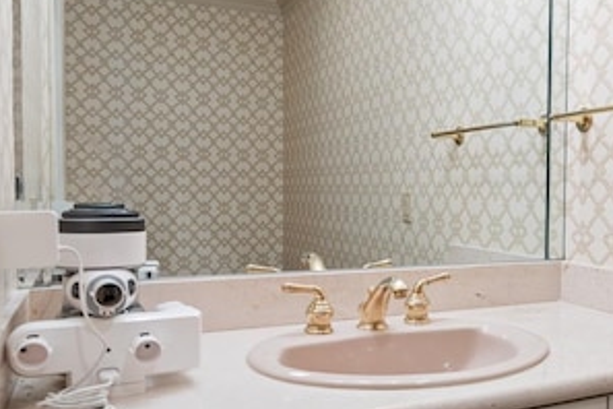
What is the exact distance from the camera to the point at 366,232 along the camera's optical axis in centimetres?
143

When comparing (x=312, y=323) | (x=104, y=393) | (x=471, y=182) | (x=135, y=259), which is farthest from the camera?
(x=471, y=182)

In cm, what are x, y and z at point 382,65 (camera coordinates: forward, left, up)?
(147, -19, 33)

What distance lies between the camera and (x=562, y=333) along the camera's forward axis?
116 centimetres

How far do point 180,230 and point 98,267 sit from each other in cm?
32

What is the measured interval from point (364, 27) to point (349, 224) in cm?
46

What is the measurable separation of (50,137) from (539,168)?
110cm

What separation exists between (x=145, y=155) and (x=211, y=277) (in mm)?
268

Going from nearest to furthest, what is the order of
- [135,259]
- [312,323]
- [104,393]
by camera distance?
[104,393] → [135,259] → [312,323]

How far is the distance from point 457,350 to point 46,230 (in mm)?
780

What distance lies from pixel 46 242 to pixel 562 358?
30.5 inches

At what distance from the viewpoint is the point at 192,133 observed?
1.33 meters

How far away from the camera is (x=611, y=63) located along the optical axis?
4.36ft

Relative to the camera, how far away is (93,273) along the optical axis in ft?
3.03

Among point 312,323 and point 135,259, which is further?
point 312,323

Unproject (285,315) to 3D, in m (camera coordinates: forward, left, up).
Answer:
(1.33, 0.03, -0.23)

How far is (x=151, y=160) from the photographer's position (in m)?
1.30

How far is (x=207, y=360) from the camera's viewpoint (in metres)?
1.08

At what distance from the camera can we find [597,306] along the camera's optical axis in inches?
53.0

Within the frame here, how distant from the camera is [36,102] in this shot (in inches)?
47.1

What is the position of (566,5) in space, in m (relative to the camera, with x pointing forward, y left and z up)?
(1.49, -0.66, 0.51)

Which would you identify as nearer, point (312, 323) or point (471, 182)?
point (312, 323)

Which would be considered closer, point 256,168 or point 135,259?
point 135,259
